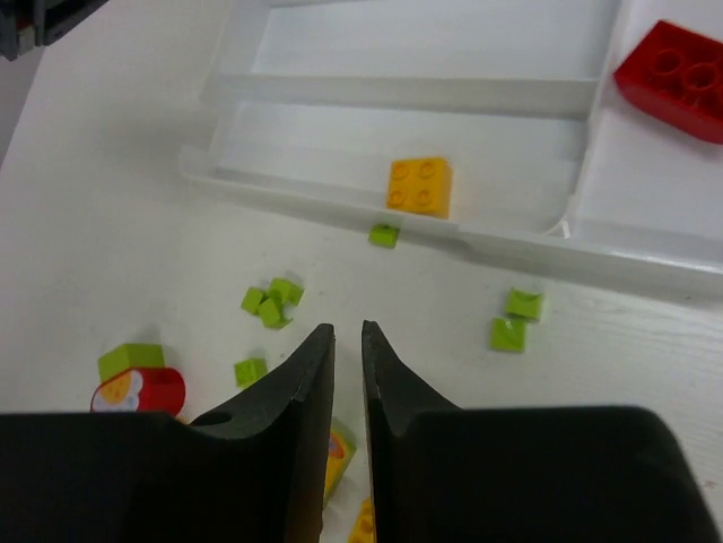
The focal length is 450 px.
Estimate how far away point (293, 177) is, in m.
0.31
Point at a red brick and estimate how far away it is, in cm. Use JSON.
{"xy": [676, 77], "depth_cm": 20.0}
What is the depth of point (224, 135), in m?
0.35
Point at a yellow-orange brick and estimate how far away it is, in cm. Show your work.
Pixel: (419, 186)
Edges: (388, 181), (451, 188)
Apparent span = √((451 - 388)² + (188 - 181)²) = 63 px
Real span ≈ 3.5 cm
Depth = focal length · real span / apparent span = 450 · 3.5 / 63 = 25.0 cm
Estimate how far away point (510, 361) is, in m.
0.23
